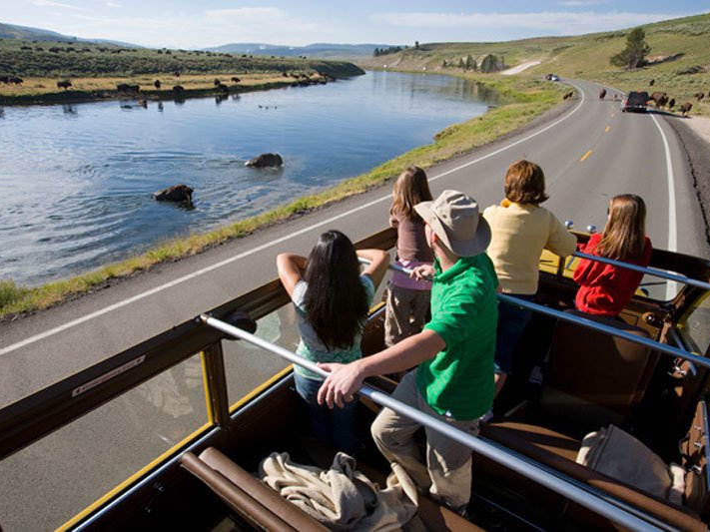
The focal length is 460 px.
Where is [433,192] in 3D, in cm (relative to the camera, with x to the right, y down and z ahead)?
(233, -219, 1371)

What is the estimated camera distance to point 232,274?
833cm

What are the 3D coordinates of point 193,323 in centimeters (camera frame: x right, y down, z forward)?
(-82, 29, 233)

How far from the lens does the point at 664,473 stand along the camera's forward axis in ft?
8.68

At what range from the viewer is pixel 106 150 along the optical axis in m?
24.7

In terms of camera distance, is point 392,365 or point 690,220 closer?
point 392,365

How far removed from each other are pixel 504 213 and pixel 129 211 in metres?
15.2

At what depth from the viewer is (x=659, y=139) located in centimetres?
2326

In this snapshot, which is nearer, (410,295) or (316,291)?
(316,291)

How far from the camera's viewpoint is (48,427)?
1.82 m

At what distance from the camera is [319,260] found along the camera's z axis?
7.98 ft

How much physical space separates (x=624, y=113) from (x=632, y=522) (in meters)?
39.8

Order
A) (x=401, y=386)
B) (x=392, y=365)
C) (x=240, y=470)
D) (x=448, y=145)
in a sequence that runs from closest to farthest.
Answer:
(x=392, y=365), (x=240, y=470), (x=401, y=386), (x=448, y=145)

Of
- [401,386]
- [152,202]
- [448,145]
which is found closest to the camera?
[401,386]

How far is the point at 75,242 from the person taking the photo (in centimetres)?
1289

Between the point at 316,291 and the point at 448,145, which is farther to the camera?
the point at 448,145

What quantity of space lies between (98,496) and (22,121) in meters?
36.9

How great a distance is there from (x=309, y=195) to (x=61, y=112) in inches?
1205

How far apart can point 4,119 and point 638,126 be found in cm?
4156

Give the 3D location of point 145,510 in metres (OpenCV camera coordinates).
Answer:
(-1.07, 1.24, 2.34)

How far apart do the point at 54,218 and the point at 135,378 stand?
15.7 m

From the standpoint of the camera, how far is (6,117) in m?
32.8

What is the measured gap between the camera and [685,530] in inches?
81.2
